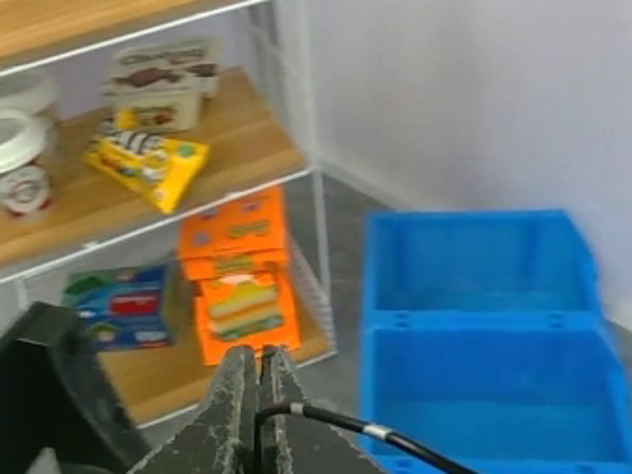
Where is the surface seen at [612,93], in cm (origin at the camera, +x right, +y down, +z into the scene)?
(27.0, -13.1, 69.7)

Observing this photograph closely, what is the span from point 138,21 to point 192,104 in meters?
0.169

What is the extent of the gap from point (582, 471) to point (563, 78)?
0.371 metres

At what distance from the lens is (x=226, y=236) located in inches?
28.37

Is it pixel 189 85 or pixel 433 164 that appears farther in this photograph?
pixel 433 164

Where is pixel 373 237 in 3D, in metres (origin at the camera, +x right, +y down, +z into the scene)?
(0.058, 0.002, 0.761)

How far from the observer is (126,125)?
64.3 cm

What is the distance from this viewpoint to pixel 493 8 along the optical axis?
739 millimetres

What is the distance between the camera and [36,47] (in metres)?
0.477

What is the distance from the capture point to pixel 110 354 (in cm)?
79.6

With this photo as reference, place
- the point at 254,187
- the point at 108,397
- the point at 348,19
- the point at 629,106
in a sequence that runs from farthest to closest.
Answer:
the point at 348,19 > the point at 629,106 > the point at 254,187 > the point at 108,397

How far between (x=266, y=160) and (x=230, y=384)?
0.523 meters

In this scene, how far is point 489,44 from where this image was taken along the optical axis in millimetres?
763

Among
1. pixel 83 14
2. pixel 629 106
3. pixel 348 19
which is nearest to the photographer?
pixel 83 14

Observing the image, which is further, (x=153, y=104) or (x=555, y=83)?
(x=555, y=83)

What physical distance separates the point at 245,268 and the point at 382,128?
315mm

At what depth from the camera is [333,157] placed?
1.042m

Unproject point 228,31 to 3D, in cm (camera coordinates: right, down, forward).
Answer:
(-8.9, -20.6, 74.6)

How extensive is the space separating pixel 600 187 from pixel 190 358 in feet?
1.505

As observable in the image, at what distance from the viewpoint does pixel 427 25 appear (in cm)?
80.8

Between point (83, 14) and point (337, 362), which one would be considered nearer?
point (83, 14)

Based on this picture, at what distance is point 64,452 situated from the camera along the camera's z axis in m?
0.244

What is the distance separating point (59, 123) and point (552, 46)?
466 millimetres
